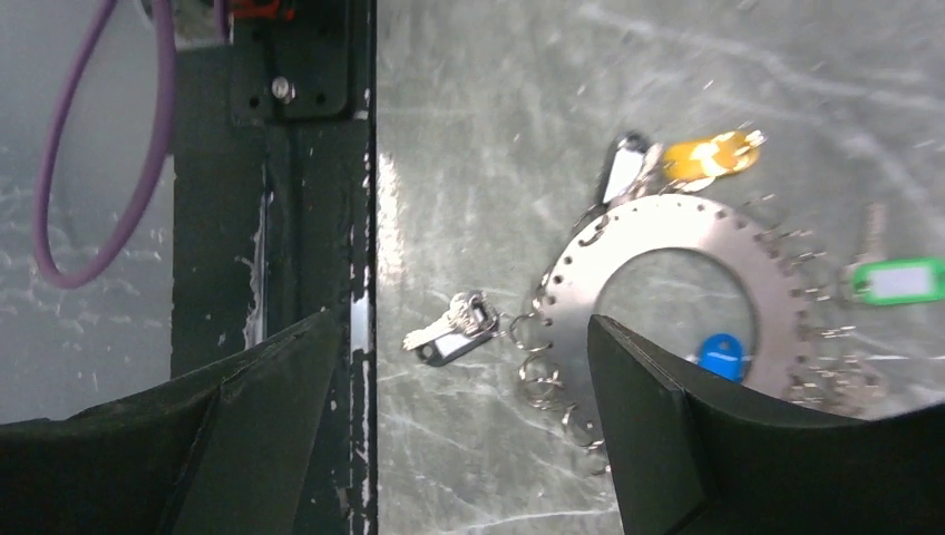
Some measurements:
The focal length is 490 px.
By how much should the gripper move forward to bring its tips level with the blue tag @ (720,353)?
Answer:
That'd be 4.5 centimetres.
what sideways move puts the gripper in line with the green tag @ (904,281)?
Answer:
My estimate is 22.1 centimetres right.
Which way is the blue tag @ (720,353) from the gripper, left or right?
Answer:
I'm going with right.
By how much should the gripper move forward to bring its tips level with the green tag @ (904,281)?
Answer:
7.0 centimetres forward.
